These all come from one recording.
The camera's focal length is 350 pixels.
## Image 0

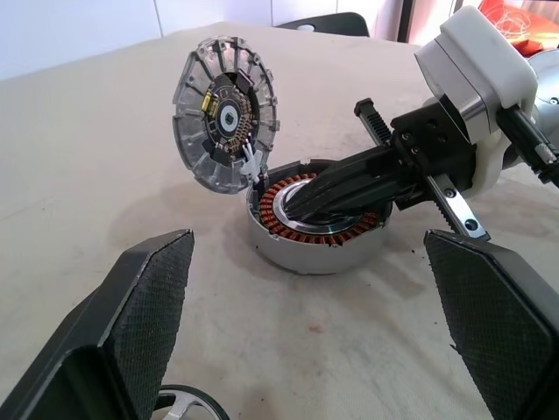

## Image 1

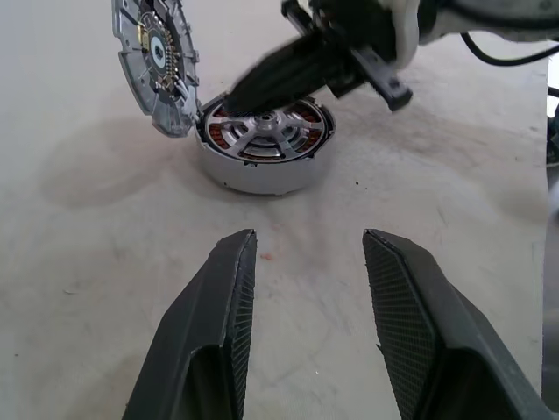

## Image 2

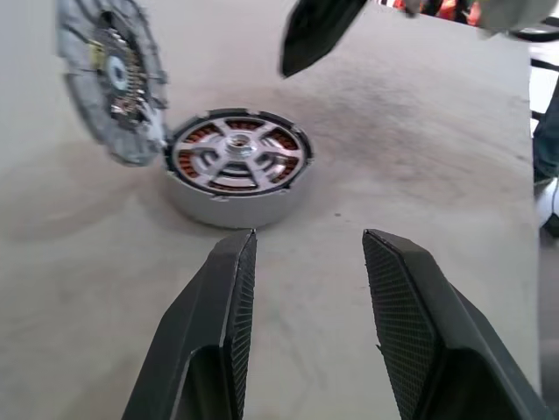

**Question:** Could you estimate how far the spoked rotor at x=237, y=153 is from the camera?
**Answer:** 17.5 cm

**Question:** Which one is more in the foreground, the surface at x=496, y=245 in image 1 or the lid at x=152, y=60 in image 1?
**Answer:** The lid at x=152, y=60 in image 1

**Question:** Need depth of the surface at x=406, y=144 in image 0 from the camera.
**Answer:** 17.8 cm

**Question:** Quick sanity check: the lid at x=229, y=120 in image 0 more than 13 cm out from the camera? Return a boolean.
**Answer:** True

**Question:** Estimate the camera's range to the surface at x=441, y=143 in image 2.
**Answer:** 25.5 cm

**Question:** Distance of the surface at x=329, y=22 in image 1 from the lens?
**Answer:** 18.3 cm

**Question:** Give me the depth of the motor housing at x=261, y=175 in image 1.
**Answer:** 19.7 cm

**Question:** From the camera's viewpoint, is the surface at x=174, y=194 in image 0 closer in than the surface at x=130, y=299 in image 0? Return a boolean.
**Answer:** False

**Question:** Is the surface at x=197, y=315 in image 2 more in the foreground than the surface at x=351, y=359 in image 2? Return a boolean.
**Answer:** True

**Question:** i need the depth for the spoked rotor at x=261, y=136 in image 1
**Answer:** 21.1 cm

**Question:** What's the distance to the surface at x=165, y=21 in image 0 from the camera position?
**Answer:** 71.6 cm

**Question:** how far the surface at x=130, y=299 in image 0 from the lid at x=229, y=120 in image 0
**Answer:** 12.9 cm

